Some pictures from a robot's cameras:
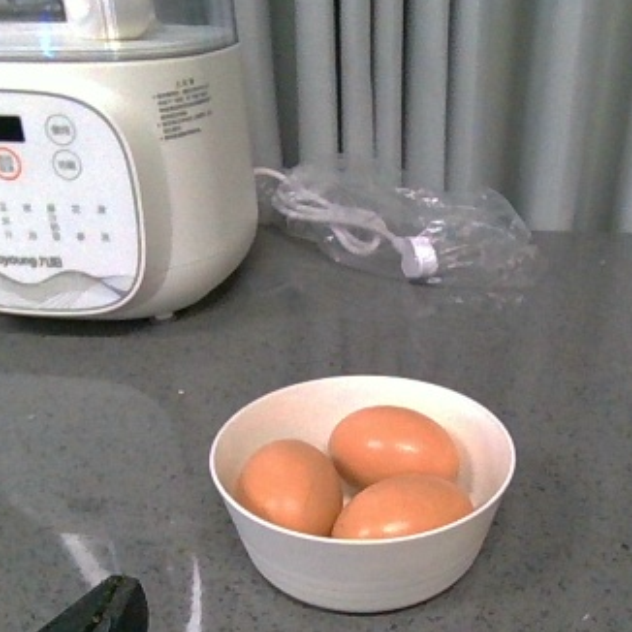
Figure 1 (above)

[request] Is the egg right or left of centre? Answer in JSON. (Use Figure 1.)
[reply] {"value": "right"}
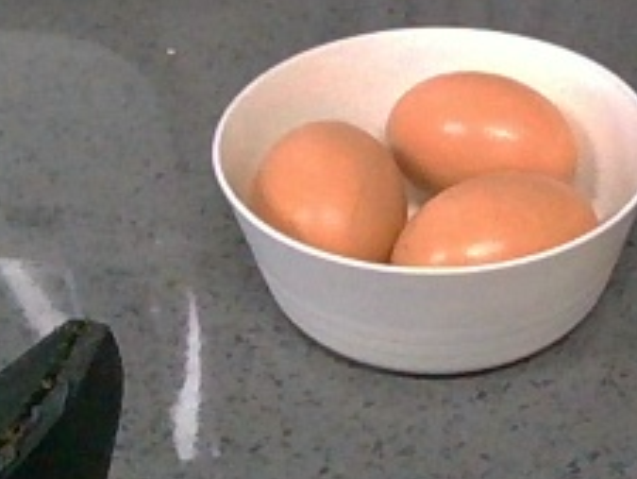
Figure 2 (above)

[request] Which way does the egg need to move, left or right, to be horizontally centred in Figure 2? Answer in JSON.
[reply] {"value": "left"}
